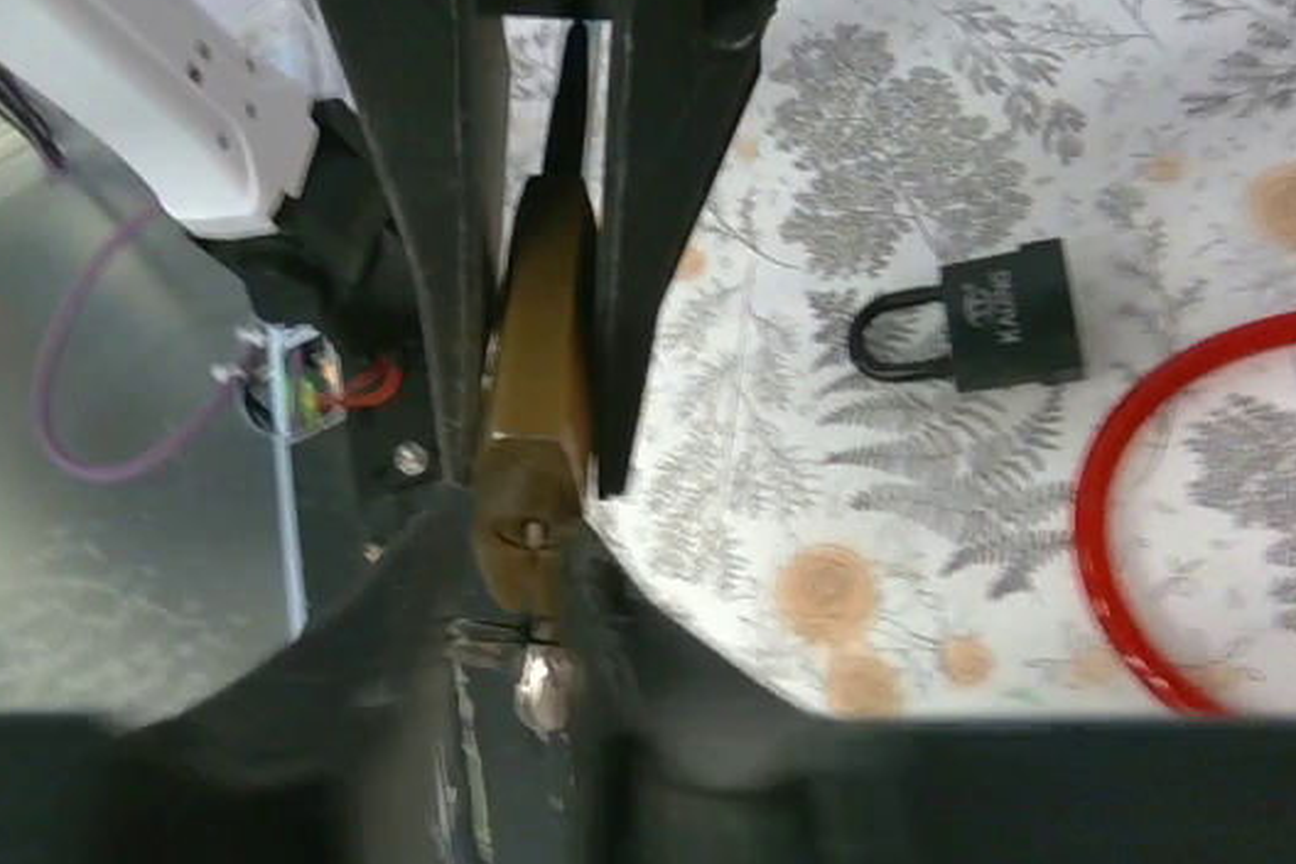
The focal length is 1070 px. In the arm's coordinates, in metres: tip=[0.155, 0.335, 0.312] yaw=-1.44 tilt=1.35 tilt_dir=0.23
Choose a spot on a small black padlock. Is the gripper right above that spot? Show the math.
Small black padlock: at (1002, 293)
Spot straight below the gripper: (505, 535)
Gap right in the image ≈ 0.086 m
Gap up in the image ≈ 0.173 m
Image right, in the arm's axes = (cos(yaw), sin(yaw)) = (cos(-1.44), sin(-1.44)) = (0.130, -0.991)
Image up, in the arm's axes = (-sin(yaw), cos(yaw)) = (0.991, 0.130)
Move = gap right × image right + gap up × image up = 0.086 × (0.130, -0.991) + 0.173 × (0.991, 0.130) = (0.183, -0.063) m
New position = tip + move = (0.155, 0.335) + (0.183, -0.063) = (0.338, 0.272) m
Distance to move = √(0.183² + (-0.063)²) = 0.194 m
Lined up (within 0.02 m)? 0.194 ≥ 0.02, so no
